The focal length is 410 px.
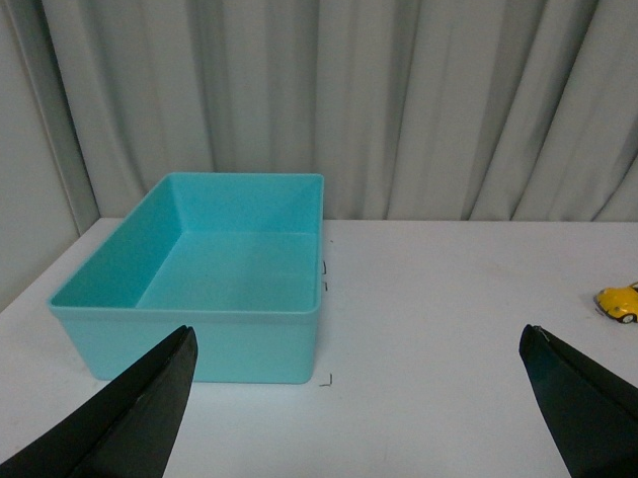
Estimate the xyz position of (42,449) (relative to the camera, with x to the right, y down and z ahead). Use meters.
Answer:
(-0.043, 0.033, 0.061)

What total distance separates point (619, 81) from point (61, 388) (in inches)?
30.46

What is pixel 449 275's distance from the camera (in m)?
0.579

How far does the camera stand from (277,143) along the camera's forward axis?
595mm

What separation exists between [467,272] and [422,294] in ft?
0.335

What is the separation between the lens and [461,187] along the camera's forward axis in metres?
0.628

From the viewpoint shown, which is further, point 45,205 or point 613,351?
point 45,205

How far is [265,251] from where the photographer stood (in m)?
0.609

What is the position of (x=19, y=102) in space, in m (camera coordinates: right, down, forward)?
(-0.389, -0.177, 0.520)

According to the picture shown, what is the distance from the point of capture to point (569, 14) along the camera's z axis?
506 mm

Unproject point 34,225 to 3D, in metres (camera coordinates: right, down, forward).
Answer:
(-0.395, -0.019, 0.555)

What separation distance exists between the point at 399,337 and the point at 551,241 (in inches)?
15.45

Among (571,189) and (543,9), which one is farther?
(571,189)

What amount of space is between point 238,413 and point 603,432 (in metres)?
0.343

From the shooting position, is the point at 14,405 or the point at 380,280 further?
the point at 380,280

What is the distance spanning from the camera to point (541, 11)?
0.521 m

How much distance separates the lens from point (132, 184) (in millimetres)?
615

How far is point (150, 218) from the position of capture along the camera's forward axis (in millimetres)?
547

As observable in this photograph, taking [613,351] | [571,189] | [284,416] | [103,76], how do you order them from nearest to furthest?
[284,416] < [613,351] < [103,76] < [571,189]

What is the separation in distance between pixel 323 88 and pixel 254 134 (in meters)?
0.118

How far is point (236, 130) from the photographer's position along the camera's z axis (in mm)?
583

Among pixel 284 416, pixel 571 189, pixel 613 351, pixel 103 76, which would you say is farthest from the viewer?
pixel 571 189

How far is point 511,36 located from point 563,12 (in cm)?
6.0
